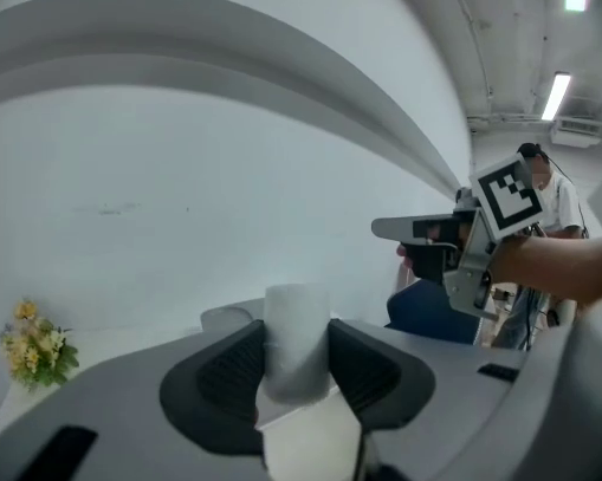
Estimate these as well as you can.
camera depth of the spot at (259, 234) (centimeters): 48
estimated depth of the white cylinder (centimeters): 9
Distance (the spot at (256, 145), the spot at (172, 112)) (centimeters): 22
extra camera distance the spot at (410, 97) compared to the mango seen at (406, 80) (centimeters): Not in frame
